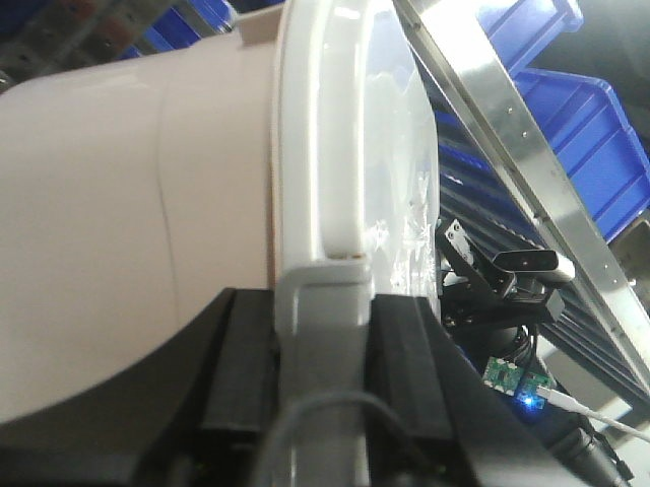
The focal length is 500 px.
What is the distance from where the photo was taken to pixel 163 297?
0.450ft

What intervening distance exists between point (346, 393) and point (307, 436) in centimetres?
1.2

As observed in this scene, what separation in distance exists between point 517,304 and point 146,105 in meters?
0.313

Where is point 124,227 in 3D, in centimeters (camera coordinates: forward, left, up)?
(13.8, 5.2, -0.2)

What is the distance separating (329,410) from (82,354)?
0.089 m

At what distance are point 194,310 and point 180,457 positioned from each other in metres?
0.069

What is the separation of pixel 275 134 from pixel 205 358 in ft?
0.163

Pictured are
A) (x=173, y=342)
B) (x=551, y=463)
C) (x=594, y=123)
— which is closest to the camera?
(x=551, y=463)

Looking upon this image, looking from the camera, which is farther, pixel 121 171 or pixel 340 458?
pixel 121 171

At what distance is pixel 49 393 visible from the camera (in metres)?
0.156

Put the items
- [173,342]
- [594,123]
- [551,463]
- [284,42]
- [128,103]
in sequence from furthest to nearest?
[594,123], [128,103], [284,42], [173,342], [551,463]

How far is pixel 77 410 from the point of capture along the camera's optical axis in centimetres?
6.7

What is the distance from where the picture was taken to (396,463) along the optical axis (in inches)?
3.03

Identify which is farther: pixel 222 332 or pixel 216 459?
pixel 222 332

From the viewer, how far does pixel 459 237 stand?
37.3cm

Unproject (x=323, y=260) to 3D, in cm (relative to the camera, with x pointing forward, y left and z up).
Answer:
(9.9, -0.2, -0.8)

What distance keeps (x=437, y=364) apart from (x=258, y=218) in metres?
0.055

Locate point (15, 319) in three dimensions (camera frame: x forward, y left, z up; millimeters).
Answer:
(154, 91, -30)

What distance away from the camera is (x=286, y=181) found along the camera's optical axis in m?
0.105

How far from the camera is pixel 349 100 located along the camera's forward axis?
111mm

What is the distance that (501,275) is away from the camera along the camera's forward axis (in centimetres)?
37.6

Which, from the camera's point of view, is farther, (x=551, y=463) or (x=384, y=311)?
(x=384, y=311)

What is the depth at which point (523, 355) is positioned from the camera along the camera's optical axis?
387mm
